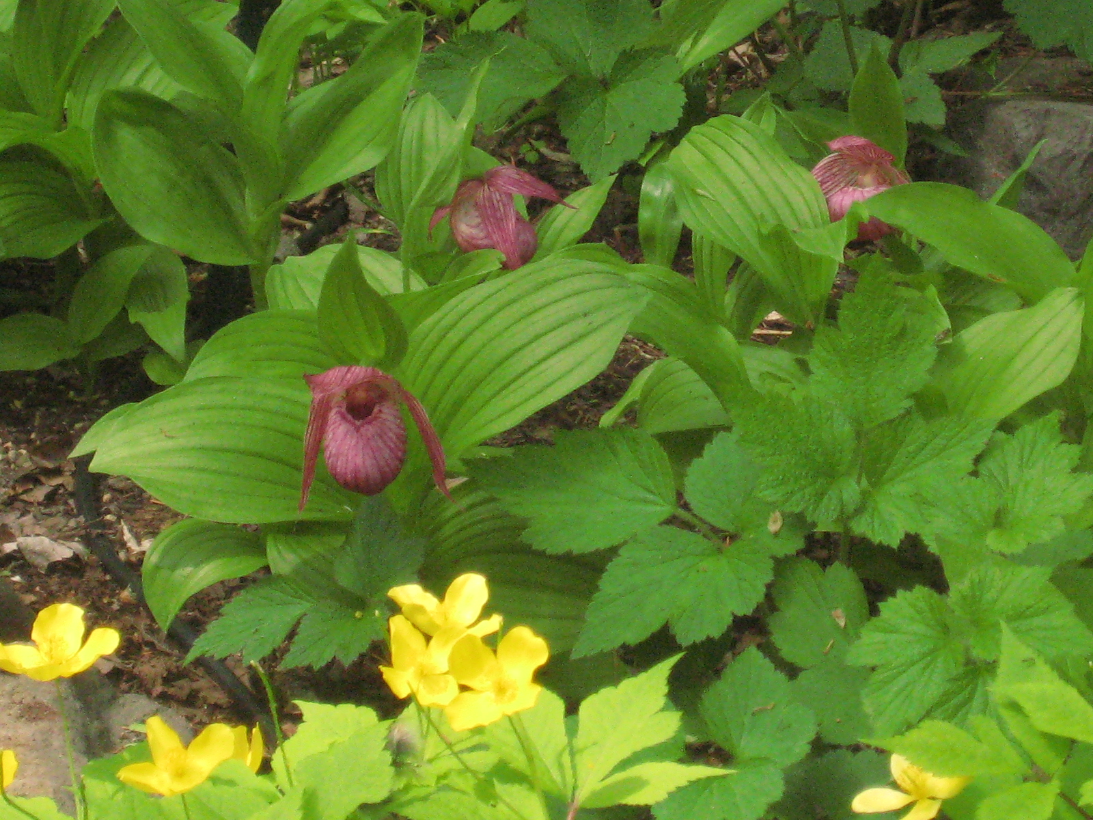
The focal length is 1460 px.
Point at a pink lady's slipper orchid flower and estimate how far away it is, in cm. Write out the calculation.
Position in the image: (363, 430)
Edges: (304, 380), (447, 489)
Size in pixels = sqrt((447 - 304)^2 + (489 - 380)^2) = 180 px
Real size ≈ 8.6 cm
Depth = focal length * real size / size in pixels = 1460 * 8.6 / 180 = 69.8 cm
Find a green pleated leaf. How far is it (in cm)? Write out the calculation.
Position in the image: (223, 452)
Edges: (92, 430), (352, 497)
Size in pixels = sqrt((352 - 92)^2 + (497 - 430)^2) = 268 px
Real size ≈ 13.6 cm
Depth = focal length * real size / size in pixels = 1460 * 13.6 / 268 = 74.1 cm
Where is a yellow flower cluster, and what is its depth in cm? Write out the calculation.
Position in the image: (462, 656)
Edges: (389, 595), (533, 704)
Size in pixels = sqrt((533 - 389)^2 + (704 - 595)^2) = 181 px
Real size ≈ 6.2 cm
Depth = focal length * real size / size in pixels = 1460 * 6.2 / 181 = 50.0 cm
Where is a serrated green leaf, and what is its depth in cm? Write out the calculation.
Position in the image: (675, 588)
Edges: (586, 617), (781, 544)
Size in pixels = sqrt((781 - 586)^2 + (617 - 544)^2) = 208 px
Real size ≈ 9.1 cm
Depth = focal length * real size / size in pixels = 1460 * 9.1 / 208 = 63.9 cm
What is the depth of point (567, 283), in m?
0.76
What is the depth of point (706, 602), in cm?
63.0
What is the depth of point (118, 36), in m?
0.99
